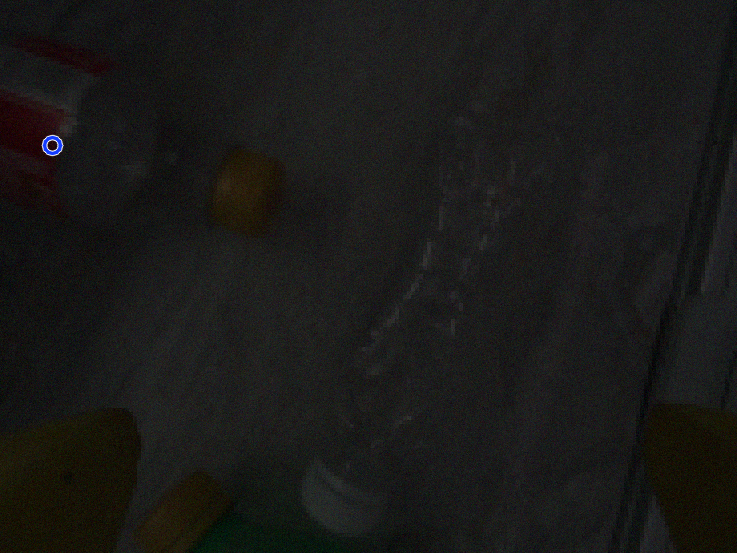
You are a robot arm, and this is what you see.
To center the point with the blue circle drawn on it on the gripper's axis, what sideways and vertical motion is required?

Left: 10.4 cm, up: 3.2 cm

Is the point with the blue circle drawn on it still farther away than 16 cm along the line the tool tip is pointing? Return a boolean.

False

